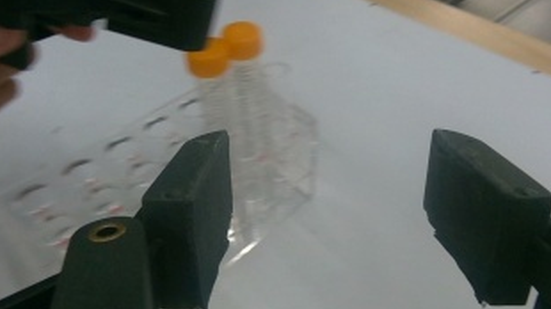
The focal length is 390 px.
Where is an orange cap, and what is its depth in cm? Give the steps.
Pixel: (242, 34)
Edge pixels: (226, 40), (262, 40)
Apparent size = 262 - 226 = 36 px
True size ≈ 1.8 cm
Depth = focal length · true size / apparent size = 390 · 1.8 / 36 = 19.5 cm
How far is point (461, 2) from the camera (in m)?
1.904
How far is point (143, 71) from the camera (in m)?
0.375
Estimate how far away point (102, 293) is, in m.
0.056
